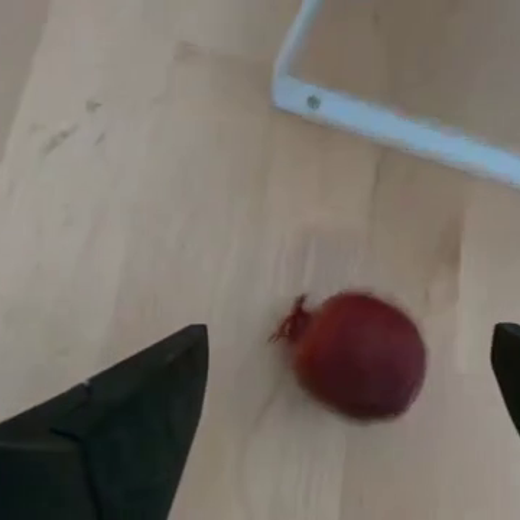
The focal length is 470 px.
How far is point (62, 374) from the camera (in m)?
0.15
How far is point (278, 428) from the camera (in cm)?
17.1
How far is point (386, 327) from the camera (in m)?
0.15
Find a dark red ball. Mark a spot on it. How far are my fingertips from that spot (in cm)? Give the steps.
Where the fingertips would meet: at (349, 342), depth ≈ 10.9 cm
Dark red ball: at (361, 354), depth ≈ 14.6 cm
Ahead = object depth − fingertip depth = 14.6 − 10.9 = 3.7 cm
Right of the fingertips ≈ 0.7 cm
Down from the fingertips ≈ 1.0 cm
Distance = √(ahead² + right² + down²) = √(3.7² + 0.7² + 1.0²) = 3.9 cm
